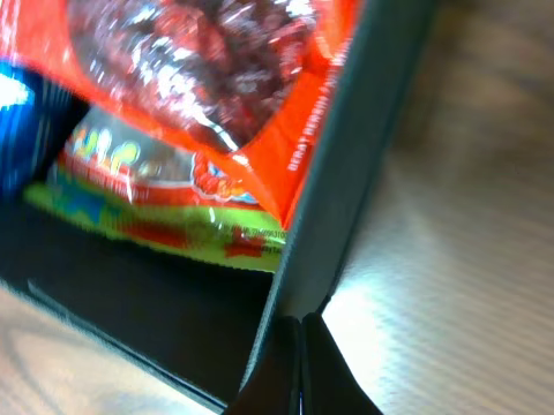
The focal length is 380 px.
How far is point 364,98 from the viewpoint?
0.322 feet

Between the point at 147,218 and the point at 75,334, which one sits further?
the point at 75,334

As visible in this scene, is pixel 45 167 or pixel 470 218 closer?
pixel 470 218

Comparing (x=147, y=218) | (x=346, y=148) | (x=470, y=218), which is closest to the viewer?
(x=346, y=148)

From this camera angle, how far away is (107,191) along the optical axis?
165mm

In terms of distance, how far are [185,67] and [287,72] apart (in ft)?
0.11

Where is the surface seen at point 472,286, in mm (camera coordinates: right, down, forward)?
(76, 30, 140)

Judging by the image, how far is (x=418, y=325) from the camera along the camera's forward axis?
0.494ft

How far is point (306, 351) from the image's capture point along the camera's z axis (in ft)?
0.25

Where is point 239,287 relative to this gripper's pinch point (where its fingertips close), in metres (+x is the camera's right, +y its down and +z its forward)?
(-0.021, 0.001, 0.072)

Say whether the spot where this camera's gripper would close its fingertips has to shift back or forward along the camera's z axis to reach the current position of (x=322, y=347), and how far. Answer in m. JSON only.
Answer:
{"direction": "back", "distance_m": 0.019}

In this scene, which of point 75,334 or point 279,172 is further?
point 75,334

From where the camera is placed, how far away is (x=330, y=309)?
163mm

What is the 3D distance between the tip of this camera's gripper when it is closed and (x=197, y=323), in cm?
6.3

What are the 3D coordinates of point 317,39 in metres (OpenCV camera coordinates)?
(0.013, -0.052, 0.115)

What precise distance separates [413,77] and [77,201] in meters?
0.15

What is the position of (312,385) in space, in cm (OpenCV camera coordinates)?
(0.6, 3.0, 6.3)

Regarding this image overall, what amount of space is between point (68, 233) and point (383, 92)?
0.15 meters

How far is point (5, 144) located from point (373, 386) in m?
0.19

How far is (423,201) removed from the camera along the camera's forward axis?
14.2cm

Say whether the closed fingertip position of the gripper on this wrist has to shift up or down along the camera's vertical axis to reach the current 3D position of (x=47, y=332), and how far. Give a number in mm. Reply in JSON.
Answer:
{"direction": "down", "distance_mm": 42}

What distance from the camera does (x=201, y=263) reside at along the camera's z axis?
17.2 centimetres

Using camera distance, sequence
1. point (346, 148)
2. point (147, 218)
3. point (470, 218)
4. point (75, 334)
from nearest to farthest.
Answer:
point (346, 148)
point (470, 218)
point (147, 218)
point (75, 334)

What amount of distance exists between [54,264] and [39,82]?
0.247 feet

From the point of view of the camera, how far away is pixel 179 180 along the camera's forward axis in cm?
14.9

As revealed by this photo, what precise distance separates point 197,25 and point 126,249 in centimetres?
10.1

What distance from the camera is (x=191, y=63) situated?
12.3cm
